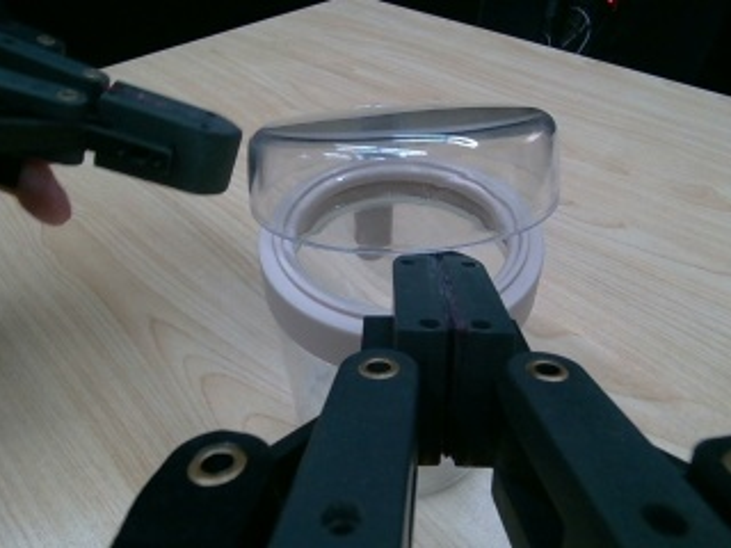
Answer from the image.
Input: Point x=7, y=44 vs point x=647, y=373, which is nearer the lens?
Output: Point x=7, y=44 is closer.
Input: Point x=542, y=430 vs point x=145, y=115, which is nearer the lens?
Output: Point x=542, y=430 is closer.
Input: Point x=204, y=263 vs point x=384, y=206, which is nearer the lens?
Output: Point x=384, y=206 is closer.
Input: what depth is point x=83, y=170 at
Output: 0.345 m, roughly.
